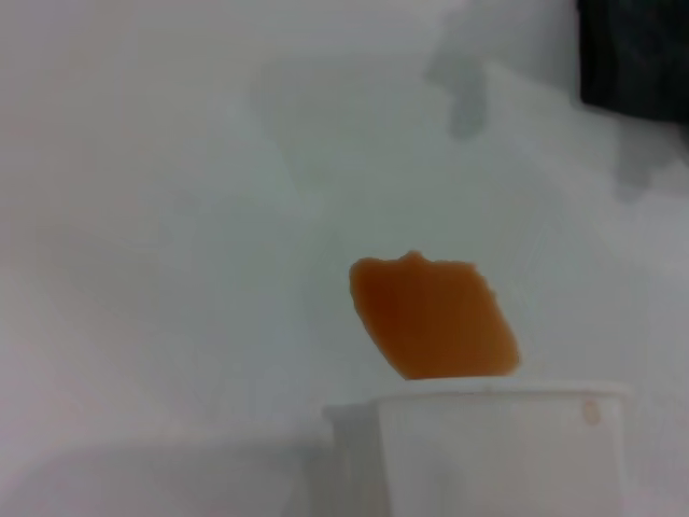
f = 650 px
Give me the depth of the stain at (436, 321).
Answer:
It's about 235 millimeters away.
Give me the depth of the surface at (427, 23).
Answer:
It's about 297 millimeters away.
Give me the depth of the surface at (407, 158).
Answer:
It's about 264 millimeters away.
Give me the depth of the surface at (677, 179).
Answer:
It's about 270 millimeters away.
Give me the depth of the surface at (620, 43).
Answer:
It's about 285 millimeters away.
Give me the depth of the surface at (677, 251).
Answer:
It's about 255 millimeters away.
